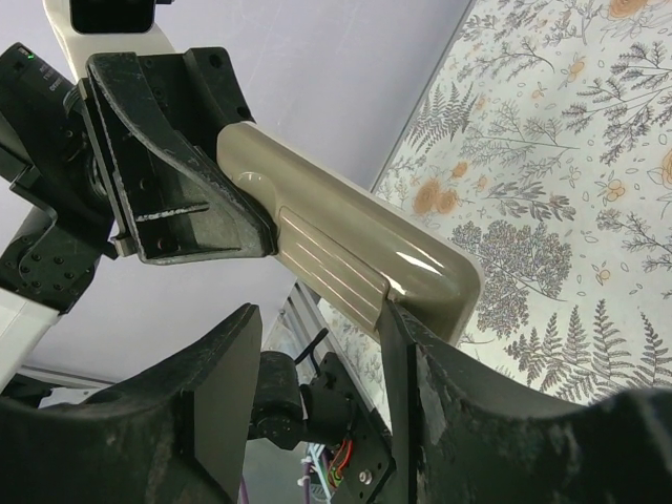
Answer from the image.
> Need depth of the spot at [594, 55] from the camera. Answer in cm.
41.0 centimetres
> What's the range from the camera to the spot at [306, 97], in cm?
68.4 centimetres
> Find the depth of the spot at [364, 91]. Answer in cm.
70.8 centimetres
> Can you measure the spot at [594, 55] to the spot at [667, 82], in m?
0.083 metres
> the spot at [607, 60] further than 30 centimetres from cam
yes
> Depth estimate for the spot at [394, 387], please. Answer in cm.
11.7 centimetres
